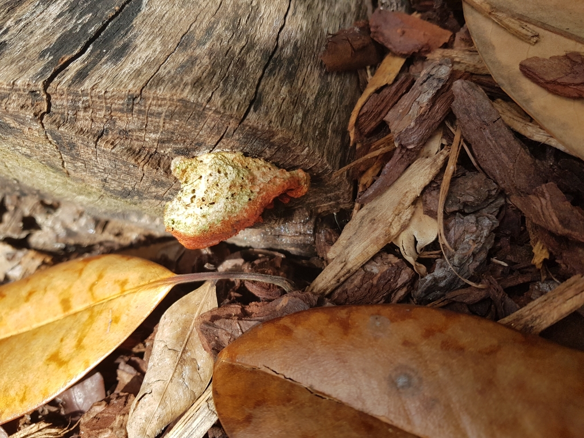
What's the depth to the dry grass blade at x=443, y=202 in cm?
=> 19.2 centimeters
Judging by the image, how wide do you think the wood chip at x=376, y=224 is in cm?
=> 1.6 centimeters
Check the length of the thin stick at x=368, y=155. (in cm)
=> 2.6 centimeters
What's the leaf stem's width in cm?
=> 0.3 centimeters
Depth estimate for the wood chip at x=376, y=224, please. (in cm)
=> 20.3 centimeters
